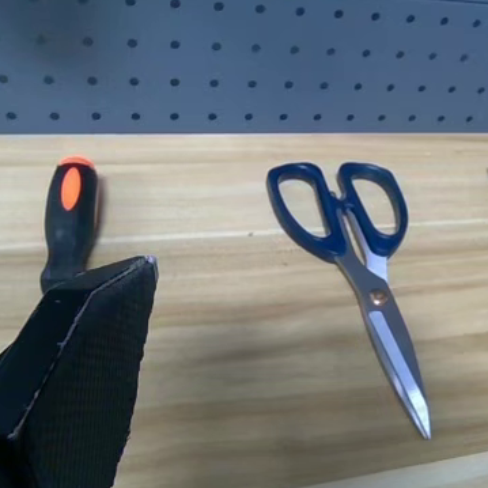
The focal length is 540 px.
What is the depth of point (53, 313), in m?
0.074
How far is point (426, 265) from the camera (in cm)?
29.9
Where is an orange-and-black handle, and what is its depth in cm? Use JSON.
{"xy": [74, 193], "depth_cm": 26.6}
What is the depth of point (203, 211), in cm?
30.6
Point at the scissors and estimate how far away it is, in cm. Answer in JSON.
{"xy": [333, 248], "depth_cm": 28.7}
